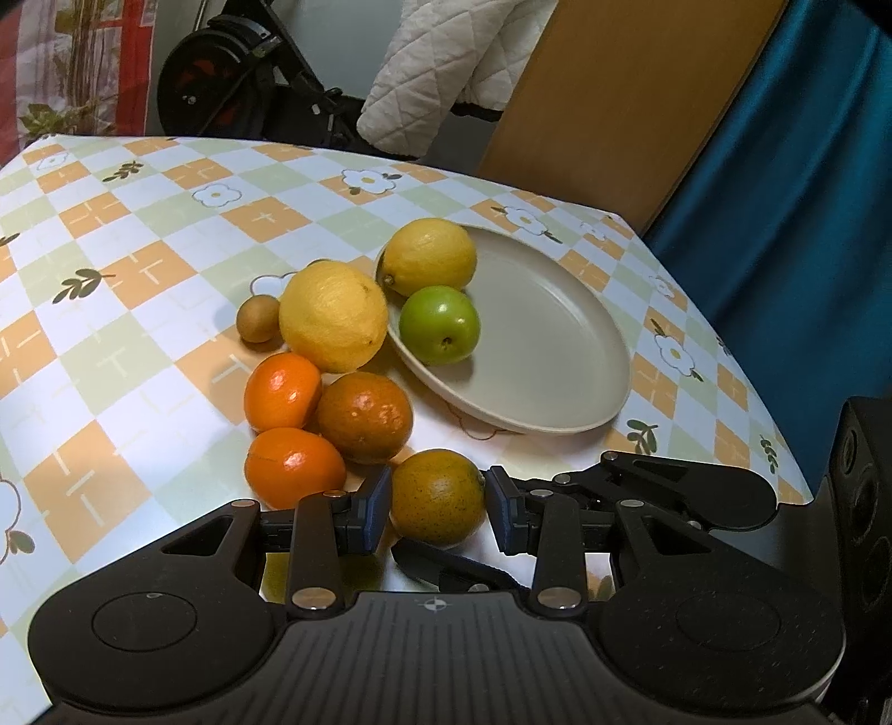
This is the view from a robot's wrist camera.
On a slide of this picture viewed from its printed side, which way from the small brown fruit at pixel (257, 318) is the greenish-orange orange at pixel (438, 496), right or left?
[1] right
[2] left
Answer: 1
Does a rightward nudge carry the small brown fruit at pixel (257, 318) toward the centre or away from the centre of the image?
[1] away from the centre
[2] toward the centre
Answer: 2
